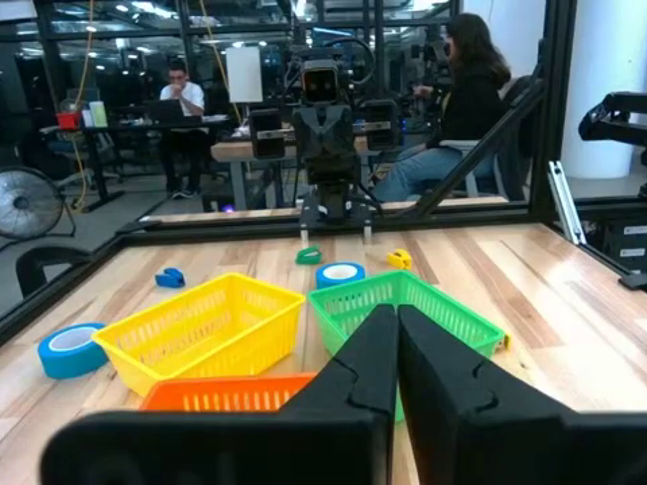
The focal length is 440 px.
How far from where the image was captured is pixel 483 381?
6.4 cm

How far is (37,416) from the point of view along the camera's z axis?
373 mm

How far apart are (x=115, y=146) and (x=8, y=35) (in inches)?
50.36

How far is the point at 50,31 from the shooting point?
12.879 ft

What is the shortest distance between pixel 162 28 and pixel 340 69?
4.058 metres

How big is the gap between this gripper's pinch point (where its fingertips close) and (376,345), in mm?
30

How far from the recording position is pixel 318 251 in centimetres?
65.3

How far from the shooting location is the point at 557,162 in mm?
706

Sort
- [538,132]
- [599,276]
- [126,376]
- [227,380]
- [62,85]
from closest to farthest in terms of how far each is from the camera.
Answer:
[227,380] < [126,376] < [599,276] < [538,132] < [62,85]

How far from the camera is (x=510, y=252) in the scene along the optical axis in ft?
2.044

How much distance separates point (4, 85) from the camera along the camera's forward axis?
13.462 feet

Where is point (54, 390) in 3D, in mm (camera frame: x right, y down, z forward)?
(-239, 132, 404)

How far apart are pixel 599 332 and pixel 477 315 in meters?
0.162

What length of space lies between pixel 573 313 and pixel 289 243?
0.434 meters

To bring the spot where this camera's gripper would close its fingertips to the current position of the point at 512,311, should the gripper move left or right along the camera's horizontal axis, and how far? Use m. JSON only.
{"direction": "right", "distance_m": 0.191}

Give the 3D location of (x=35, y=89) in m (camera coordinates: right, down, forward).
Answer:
(-2.572, -1.373, 4.110)

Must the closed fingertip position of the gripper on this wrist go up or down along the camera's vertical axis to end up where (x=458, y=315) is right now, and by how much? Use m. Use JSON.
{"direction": "down", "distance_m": 0.045}

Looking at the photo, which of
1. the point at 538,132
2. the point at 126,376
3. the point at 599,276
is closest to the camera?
the point at 126,376

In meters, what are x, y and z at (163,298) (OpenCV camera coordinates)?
(-0.200, 0.071, 0.567)

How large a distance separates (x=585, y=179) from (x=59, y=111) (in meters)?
4.297

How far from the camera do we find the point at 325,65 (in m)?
0.552

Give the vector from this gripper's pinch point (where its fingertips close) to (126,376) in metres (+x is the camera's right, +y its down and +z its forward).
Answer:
(-0.180, 0.090, 0.262)

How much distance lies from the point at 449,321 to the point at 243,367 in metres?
0.186

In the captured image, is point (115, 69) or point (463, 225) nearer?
point (463, 225)

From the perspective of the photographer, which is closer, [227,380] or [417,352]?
[417,352]

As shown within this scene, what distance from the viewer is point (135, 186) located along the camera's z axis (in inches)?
163.83
